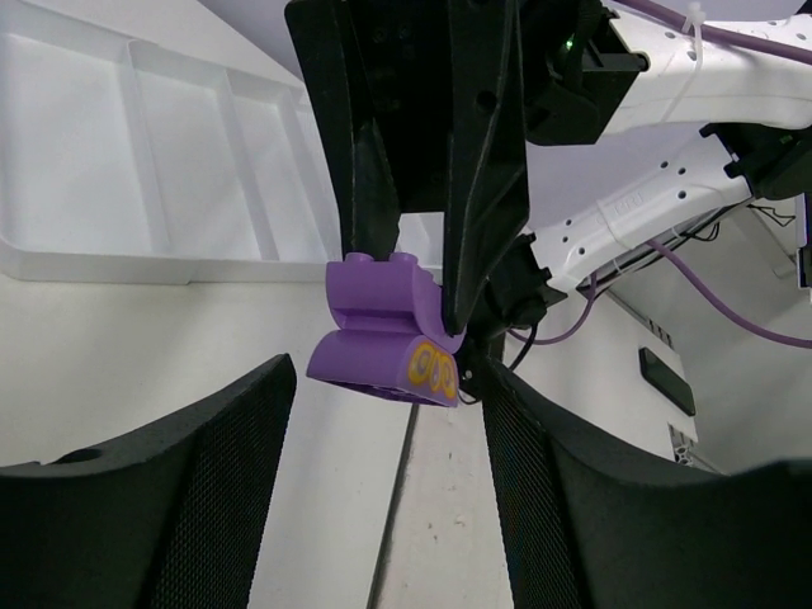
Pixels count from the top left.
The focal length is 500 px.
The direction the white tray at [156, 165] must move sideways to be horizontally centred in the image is right.
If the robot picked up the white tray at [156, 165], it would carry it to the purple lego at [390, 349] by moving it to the right in the frame.
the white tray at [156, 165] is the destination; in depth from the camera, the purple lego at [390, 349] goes farther
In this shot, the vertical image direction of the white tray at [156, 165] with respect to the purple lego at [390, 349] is up.
